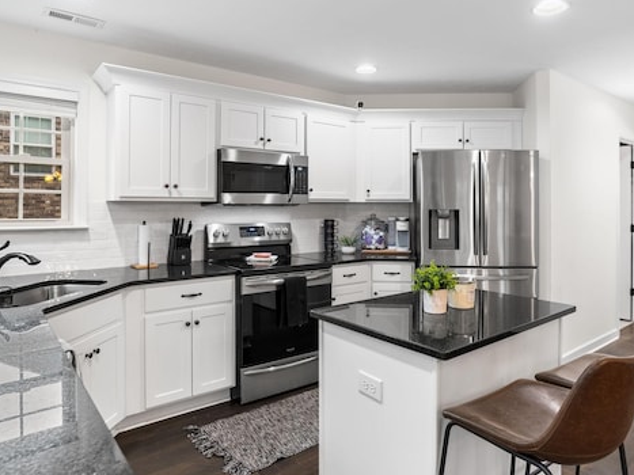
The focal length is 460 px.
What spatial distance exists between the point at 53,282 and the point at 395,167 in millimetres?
2889

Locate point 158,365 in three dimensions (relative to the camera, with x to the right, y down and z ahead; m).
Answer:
(-1.00, 0.81, 3.00)

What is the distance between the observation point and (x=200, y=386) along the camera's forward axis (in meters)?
3.17

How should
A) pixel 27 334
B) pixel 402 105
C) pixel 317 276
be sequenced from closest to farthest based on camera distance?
pixel 27 334 < pixel 317 276 < pixel 402 105

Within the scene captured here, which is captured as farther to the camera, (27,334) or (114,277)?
(114,277)

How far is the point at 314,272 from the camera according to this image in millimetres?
3634

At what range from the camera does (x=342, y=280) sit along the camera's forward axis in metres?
3.87

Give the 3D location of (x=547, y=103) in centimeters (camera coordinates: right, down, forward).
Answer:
(194, -113, 377)

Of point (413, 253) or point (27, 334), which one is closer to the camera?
point (27, 334)

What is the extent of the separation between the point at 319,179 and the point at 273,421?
2.07 m

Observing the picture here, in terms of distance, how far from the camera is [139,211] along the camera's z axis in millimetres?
3535

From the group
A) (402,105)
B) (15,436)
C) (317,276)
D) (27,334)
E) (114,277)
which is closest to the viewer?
(15,436)

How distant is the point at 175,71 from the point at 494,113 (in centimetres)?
279

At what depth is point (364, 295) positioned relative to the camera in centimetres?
403

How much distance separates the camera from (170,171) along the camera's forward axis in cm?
337

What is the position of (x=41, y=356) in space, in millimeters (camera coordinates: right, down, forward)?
(-759, 328, 1328)

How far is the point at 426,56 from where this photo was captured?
11.5ft

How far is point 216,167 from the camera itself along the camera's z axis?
11.7 feet

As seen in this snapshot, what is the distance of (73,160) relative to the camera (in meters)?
3.30

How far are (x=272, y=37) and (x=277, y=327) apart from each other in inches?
81.0

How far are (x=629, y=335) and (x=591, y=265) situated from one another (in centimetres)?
130

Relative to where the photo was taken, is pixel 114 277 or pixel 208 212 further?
pixel 208 212

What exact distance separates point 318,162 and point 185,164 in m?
1.21
